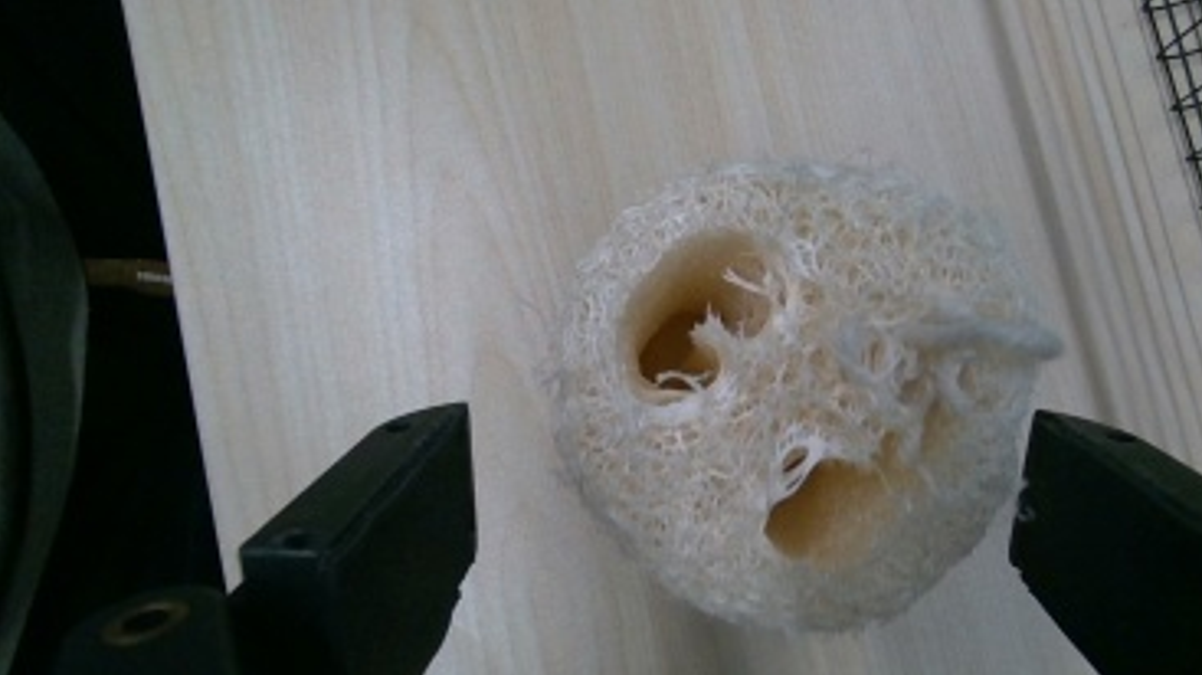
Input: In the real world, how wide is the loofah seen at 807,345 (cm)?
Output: 6.0 centimetres
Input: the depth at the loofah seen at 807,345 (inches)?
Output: I'd estimate 3.6 inches.
